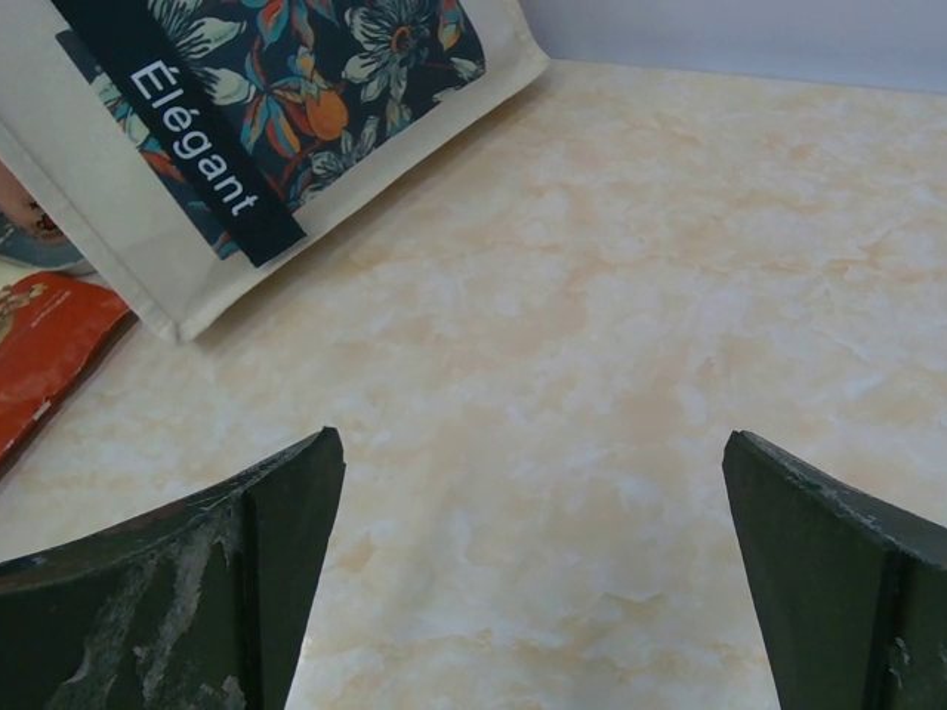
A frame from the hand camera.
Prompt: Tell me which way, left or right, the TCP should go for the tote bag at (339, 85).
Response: Left

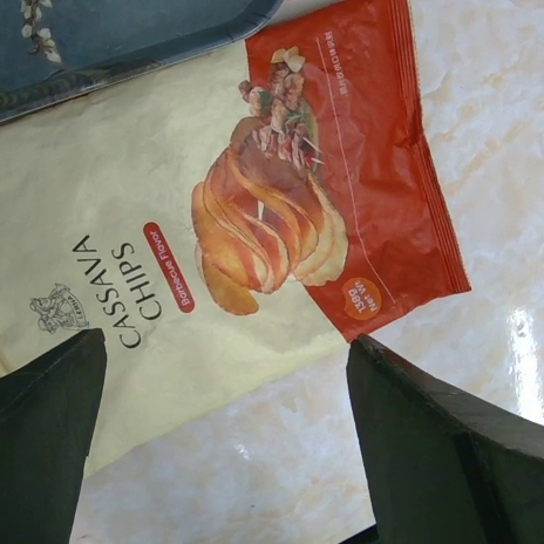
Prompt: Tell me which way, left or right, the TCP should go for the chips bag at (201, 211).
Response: Left

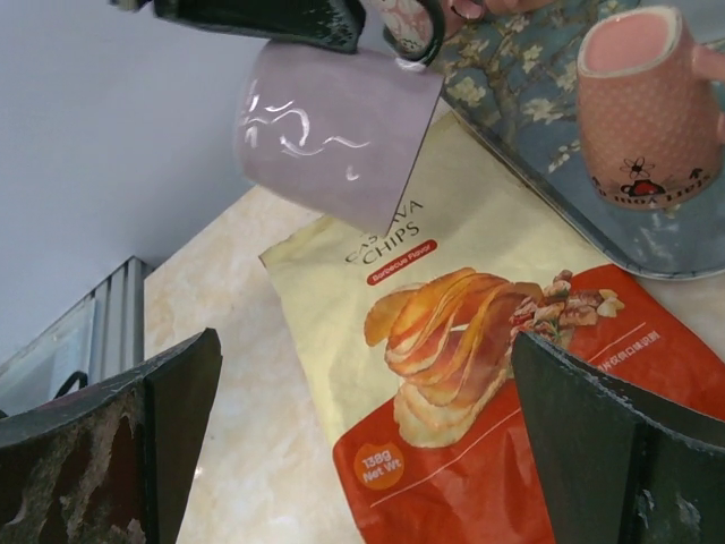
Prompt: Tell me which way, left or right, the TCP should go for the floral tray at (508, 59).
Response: Right

